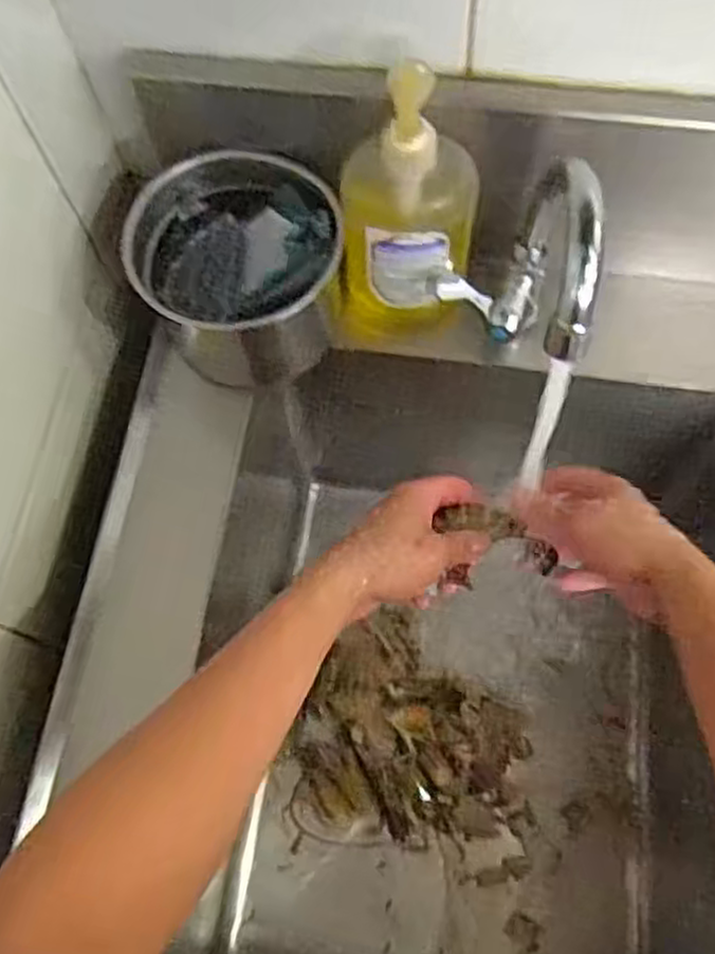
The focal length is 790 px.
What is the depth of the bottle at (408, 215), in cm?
57.6
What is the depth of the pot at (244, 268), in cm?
62.1
